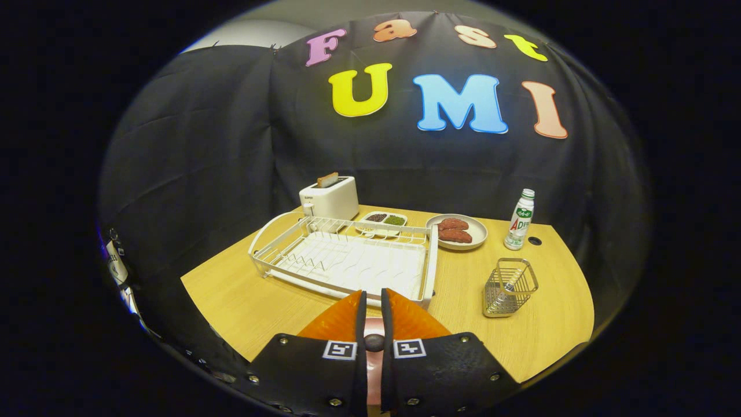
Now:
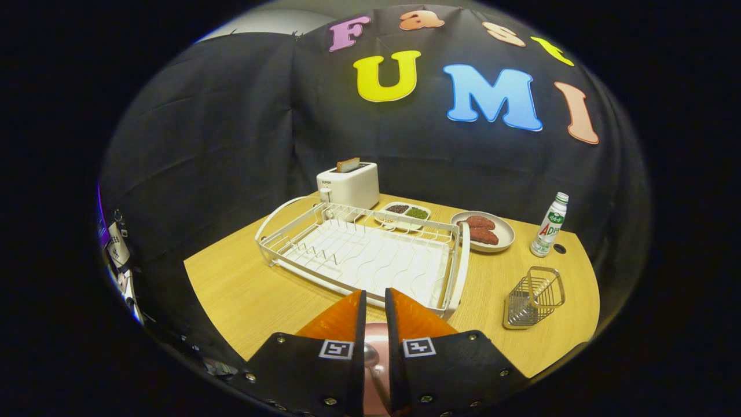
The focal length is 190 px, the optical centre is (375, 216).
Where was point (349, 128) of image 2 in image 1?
[326, 143]
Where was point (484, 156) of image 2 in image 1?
[454, 162]
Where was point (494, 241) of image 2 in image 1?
[468, 239]
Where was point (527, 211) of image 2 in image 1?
[499, 209]
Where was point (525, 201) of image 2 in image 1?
[496, 200]
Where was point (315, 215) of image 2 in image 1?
[301, 229]
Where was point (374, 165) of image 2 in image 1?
[352, 179]
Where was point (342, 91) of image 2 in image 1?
[318, 107]
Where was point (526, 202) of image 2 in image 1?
[497, 201]
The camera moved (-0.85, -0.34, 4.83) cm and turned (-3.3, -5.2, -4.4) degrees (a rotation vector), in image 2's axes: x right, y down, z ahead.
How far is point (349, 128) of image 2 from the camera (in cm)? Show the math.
Same point in image 1: (326, 143)
Lens distortion: too large to triangulate
Depth by eye ≈ 75.4 cm
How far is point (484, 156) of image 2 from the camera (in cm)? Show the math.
Same point in image 1: (454, 162)
Lens distortion: too large to triangulate
Depth by eye ≈ 55.8 cm
